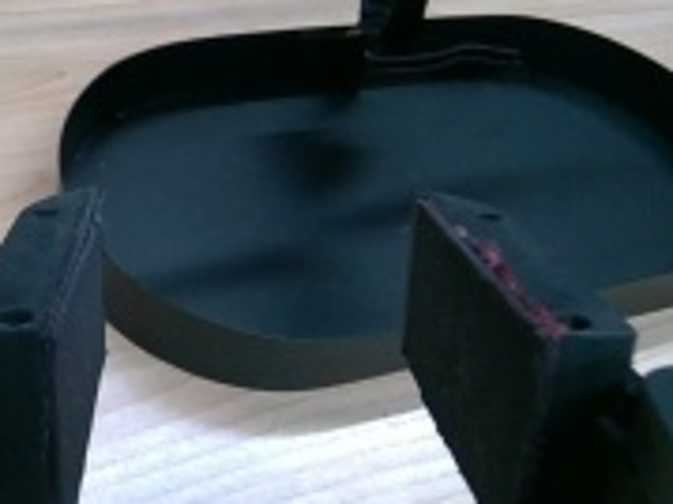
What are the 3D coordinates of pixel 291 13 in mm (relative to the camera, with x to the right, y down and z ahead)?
(-24, -124, 423)

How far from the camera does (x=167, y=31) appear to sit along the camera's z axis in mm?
383

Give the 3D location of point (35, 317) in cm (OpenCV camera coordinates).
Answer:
(-2.7, 0.6, 7.1)

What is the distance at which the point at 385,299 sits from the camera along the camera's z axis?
306mm

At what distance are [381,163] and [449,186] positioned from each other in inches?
1.16

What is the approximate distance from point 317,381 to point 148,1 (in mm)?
228

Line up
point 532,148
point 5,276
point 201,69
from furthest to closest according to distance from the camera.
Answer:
point 532,148, point 201,69, point 5,276

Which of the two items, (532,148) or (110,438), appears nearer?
(110,438)

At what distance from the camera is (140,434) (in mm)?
245

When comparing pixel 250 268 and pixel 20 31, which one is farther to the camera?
pixel 20 31

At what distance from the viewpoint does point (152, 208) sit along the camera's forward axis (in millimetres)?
302

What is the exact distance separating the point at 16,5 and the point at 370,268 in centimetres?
21.3

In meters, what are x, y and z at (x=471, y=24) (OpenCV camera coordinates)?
(0.062, -0.108, 0.399)

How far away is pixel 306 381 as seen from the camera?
0.879 feet

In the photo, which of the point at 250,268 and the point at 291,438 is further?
the point at 250,268

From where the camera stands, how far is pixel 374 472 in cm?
26.1

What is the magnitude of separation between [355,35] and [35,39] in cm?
14.6

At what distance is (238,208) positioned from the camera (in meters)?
0.32

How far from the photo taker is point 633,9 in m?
0.52

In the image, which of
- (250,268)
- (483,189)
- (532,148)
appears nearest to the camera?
(250,268)

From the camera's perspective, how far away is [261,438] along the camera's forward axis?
25.6 cm

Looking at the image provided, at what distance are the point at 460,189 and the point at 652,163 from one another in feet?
0.35

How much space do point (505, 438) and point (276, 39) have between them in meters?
0.29
